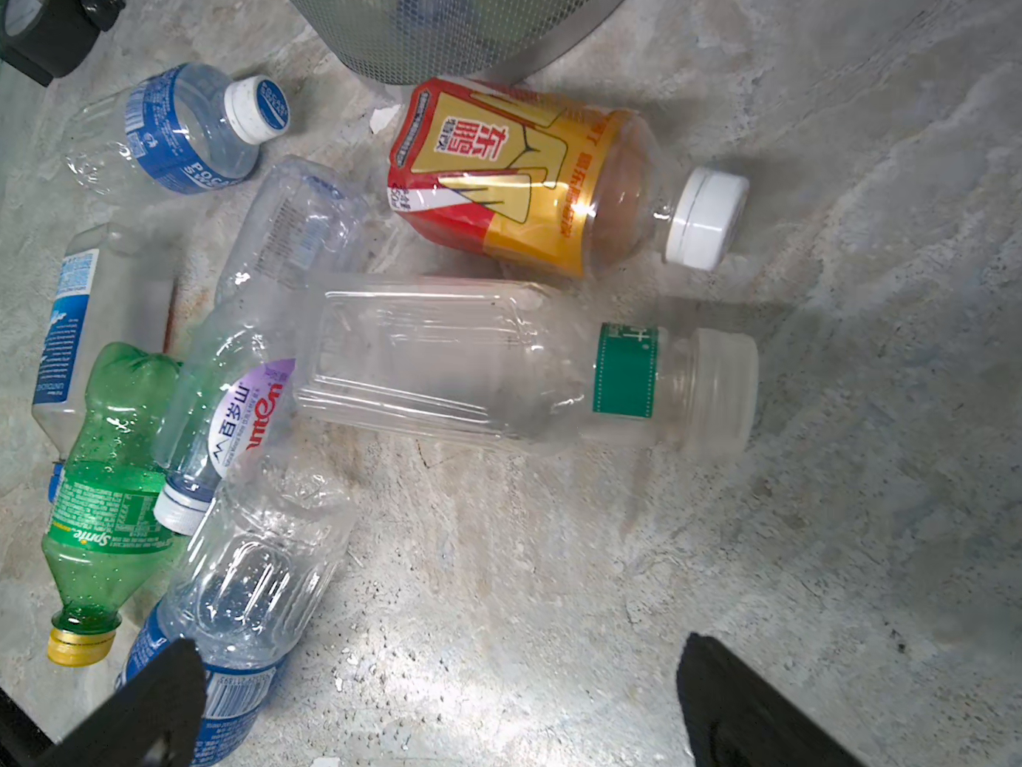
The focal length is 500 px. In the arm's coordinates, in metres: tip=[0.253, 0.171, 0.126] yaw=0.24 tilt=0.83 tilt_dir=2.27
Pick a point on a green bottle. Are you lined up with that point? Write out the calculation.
Green bottle: at (106, 546)
Spot straight below the gripper: (563, 589)
Offset right in the picture ≈ -0.220 m
Offset up in the picture ≈ 0.014 m
Picture right, in the arm's axes = (cos(yaw), sin(yaw)) = (cos(0.24), sin(0.24)) = (0.971, 0.238)
Picture up, in the arm's axes = (-sin(yaw), cos(yaw)) = (-0.238, 0.971)
Move = offset right × picture right + offset up × picture up = -0.220 × (0.971, 0.238) + 0.014 × (-0.238, 0.971) = (-0.217, -0.039) m
New position = tip + move = (0.253, 0.171) + (-0.217, -0.039) = (0.036, 0.132) m
Length of the move = √((-0.217)² + (-0.039)²) = 0.220 m
Lined up (within 0.02 m)? 0.220 ≥ 0.02, so no
